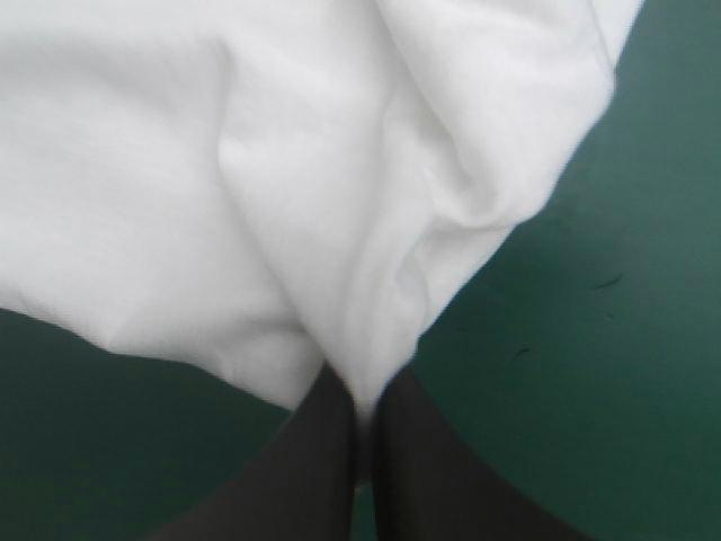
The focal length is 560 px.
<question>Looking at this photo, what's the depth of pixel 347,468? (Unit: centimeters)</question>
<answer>From where the picture was taken, pixel 347,468 is about 7.5 cm away.</answer>
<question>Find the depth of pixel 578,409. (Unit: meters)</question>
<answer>The distance from the camera to pixel 578,409 is 0.163 m.</answer>
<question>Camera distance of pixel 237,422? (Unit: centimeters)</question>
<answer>The distance between the lens and pixel 237,422 is 18.0 cm.</answer>
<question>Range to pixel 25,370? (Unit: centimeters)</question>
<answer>The distance between the lens and pixel 25,370 is 18.7 cm.</answer>
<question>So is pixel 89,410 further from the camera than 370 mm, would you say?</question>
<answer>no</answer>
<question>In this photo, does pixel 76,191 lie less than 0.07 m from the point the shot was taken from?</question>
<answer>no</answer>
